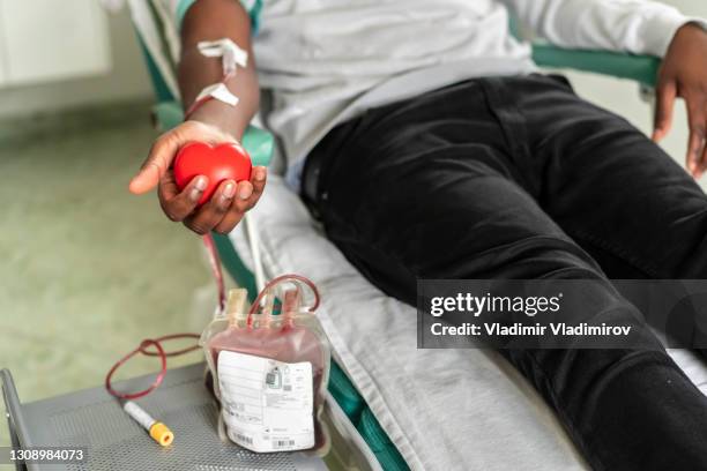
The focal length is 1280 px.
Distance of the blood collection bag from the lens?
1.30 m
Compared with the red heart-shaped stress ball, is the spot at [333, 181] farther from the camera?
yes
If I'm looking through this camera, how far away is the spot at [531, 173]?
1.56 m
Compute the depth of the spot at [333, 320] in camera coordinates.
1.44 m
